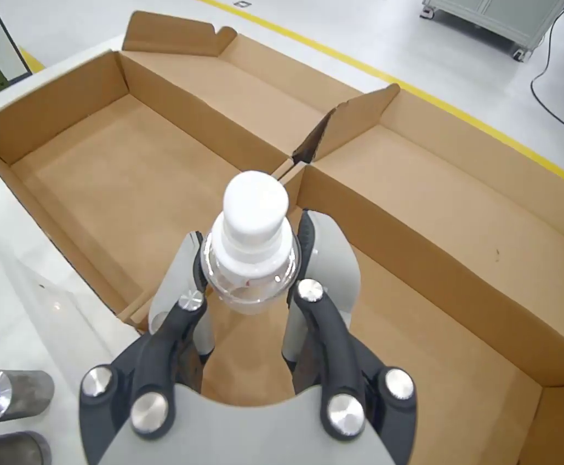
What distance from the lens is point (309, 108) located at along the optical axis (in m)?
0.425

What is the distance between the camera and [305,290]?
9.0 centimetres

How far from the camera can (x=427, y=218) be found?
256 millimetres

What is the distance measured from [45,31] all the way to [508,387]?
9.236 feet

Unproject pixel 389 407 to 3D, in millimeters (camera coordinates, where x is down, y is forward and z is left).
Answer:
(44, 66, -27)

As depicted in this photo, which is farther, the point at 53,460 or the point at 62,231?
the point at 62,231

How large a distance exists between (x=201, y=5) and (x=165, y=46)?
2195 mm

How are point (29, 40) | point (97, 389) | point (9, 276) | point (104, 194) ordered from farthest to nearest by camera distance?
point (29, 40), point (104, 194), point (9, 276), point (97, 389)

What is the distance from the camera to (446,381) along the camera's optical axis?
9.56 inches

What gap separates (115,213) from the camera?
287mm

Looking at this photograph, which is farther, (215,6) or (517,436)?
(215,6)

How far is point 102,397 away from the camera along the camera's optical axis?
0.199 feet

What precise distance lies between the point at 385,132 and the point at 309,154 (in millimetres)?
175

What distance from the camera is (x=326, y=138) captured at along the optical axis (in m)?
0.260

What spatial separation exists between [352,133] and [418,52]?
2110 millimetres

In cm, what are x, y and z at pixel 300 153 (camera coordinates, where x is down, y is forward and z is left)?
(-7.9, 26.3, -1.6)

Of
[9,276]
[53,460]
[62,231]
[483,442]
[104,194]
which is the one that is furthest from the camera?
[104,194]

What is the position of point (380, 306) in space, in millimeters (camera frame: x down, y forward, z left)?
(74, 269, -96)

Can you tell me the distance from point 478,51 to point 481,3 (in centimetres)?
32.9

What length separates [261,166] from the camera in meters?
0.303

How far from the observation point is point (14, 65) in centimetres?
126.7

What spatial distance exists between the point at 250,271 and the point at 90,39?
2371mm

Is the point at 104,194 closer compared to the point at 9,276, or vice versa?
the point at 9,276
